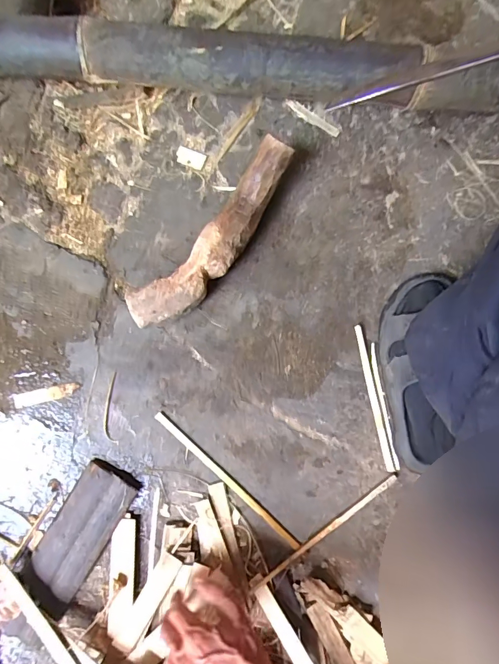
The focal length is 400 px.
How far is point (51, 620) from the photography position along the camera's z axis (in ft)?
1.628

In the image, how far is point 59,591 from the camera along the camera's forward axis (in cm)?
51.0

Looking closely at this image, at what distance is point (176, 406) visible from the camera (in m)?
0.537

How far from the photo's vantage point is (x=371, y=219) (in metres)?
0.553

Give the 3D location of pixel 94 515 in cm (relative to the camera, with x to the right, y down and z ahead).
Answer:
(-19.9, 23.5, 51.4)

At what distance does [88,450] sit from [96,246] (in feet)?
0.912

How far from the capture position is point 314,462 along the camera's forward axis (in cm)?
53.2

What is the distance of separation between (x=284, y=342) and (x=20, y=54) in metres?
0.492

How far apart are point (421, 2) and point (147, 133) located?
0.425 metres

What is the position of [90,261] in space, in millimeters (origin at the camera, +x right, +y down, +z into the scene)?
(-219, -97, 552)

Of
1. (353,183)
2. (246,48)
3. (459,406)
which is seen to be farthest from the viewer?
(353,183)

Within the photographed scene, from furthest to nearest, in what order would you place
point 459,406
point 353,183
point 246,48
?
point 353,183
point 246,48
point 459,406

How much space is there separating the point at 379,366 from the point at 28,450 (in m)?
0.477

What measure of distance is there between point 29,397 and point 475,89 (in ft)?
2.257

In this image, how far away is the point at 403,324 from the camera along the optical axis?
0.501m

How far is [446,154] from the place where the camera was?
55.4cm

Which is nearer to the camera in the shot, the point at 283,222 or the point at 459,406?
the point at 459,406

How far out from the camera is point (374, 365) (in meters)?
0.536

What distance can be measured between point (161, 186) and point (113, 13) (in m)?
0.283

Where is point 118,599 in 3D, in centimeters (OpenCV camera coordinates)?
(-16.3, 33.5, 50.1)

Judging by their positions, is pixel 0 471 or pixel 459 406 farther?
pixel 0 471

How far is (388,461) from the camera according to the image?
52.4cm

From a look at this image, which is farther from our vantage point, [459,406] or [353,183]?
[353,183]
